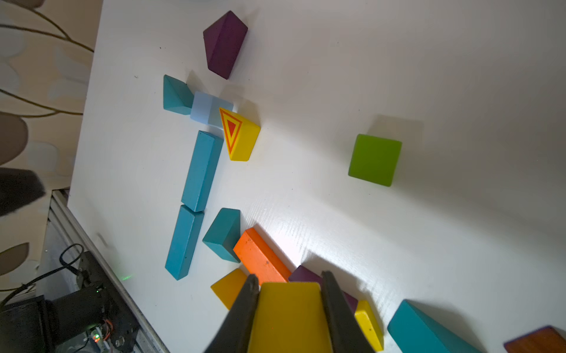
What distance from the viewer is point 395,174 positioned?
16.0 centimetres

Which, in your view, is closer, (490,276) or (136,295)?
(490,276)

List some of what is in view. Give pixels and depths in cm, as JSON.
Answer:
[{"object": "yellow block", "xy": [289, 314], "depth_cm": 7.7}, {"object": "pale blue cube", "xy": [211, 108], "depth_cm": 21.1}, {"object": "purple wedge", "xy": [225, 43], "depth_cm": 21.4}, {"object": "teal wedge", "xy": [176, 96], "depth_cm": 23.7}, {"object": "yellow wedge", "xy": [238, 134], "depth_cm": 19.6}]

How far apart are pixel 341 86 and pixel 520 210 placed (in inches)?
5.89

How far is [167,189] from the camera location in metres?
0.279

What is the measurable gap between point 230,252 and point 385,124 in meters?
0.193

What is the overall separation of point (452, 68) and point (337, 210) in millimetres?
132

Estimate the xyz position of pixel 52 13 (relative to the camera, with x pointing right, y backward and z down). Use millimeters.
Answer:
(-452, -382, -288)

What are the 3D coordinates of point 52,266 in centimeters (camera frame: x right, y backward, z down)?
(-51.2, -43.4, 19.2)

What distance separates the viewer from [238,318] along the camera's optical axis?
0.223ft

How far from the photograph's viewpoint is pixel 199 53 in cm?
25.4

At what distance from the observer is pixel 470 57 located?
140mm

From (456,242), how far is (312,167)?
12.1 cm

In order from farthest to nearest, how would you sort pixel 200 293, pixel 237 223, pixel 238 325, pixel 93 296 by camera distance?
1. pixel 93 296
2. pixel 200 293
3. pixel 237 223
4. pixel 238 325

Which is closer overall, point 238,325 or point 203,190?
point 238,325

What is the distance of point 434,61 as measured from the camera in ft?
0.490

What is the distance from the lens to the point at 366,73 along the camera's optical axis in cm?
16.9

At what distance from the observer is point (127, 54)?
321 mm
